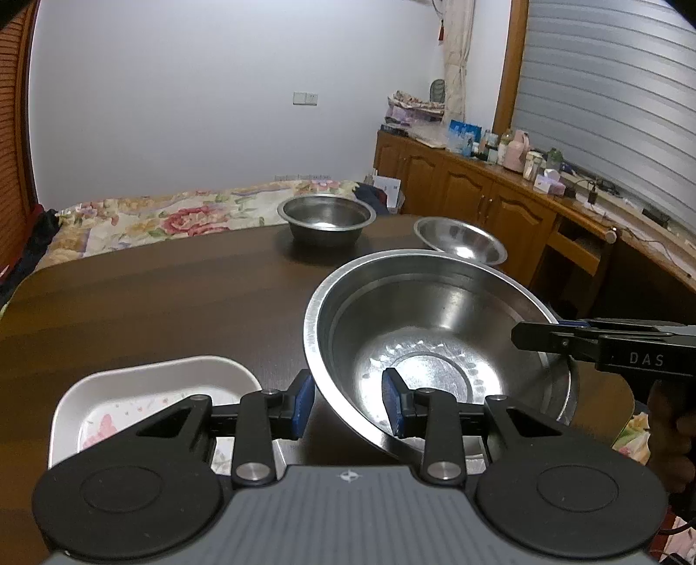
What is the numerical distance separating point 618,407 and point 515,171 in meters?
1.617

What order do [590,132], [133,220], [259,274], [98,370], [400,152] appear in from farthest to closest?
[400,152]
[590,132]
[133,220]
[259,274]
[98,370]

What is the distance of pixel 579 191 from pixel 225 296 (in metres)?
1.698

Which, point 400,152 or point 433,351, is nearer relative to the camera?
point 433,351

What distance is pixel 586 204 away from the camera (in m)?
1.199

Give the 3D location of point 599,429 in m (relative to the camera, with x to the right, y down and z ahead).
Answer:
(0.230, 0.119, 0.216)

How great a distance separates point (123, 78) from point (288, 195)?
1.397 metres

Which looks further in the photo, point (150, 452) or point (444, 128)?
point (444, 128)

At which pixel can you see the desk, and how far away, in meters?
(152,304), 0.282 meters

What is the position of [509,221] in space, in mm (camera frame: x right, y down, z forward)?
(730, -367, 1334)

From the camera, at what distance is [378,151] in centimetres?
223.2

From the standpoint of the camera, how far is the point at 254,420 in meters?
0.085

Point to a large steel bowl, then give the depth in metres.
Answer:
(435,330), 0.238 metres

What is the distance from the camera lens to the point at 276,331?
279 mm

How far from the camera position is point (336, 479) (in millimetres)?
60

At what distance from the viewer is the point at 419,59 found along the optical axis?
1901 mm

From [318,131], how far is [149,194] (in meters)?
1.226

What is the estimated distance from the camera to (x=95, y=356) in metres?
0.215

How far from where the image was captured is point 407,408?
0.329 feet
